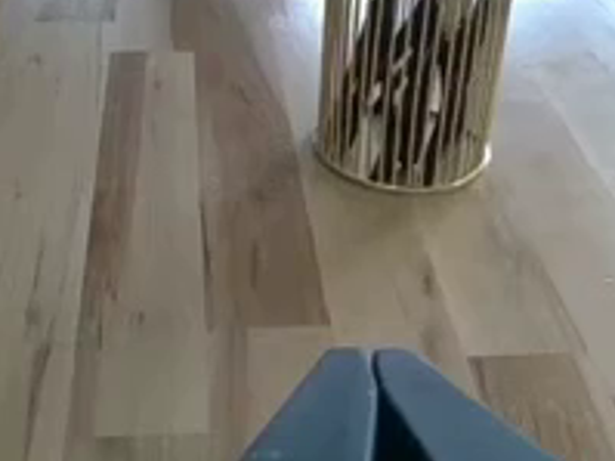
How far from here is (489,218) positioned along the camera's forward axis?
0.414 meters

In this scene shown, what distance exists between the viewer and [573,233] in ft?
1.335

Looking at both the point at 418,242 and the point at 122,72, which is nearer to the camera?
the point at 418,242

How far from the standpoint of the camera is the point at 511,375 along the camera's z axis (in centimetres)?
33.3

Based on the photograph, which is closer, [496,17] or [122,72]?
[496,17]

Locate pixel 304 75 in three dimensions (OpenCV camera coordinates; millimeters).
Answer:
(-2, -79, 515)

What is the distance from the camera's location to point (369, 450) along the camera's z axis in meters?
0.081

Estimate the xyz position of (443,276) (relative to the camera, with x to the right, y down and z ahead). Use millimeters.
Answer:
(51, 17, 378)

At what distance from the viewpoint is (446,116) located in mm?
411

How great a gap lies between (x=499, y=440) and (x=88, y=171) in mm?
364

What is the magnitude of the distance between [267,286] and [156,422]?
3.11 inches

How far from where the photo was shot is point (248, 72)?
20.29 inches

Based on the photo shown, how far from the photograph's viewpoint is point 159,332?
34.2 centimetres

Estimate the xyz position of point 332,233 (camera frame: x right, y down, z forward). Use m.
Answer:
(0.010, 0.001, 0.397)

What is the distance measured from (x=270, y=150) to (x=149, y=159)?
5.4 centimetres

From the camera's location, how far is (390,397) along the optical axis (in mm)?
92

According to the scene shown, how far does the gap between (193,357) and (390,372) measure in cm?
23.9

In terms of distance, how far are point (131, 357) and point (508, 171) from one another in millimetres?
199

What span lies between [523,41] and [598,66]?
46mm

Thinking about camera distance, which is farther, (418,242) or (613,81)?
(613,81)

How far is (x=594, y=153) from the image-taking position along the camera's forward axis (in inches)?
18.33
